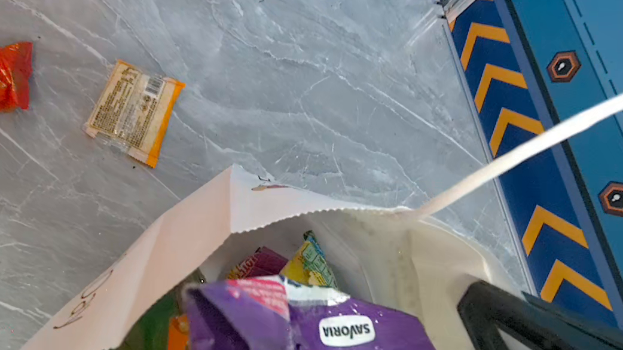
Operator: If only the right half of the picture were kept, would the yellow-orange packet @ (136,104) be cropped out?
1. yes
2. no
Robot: 1.
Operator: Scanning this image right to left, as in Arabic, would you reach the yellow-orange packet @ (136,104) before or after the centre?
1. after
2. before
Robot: 1.
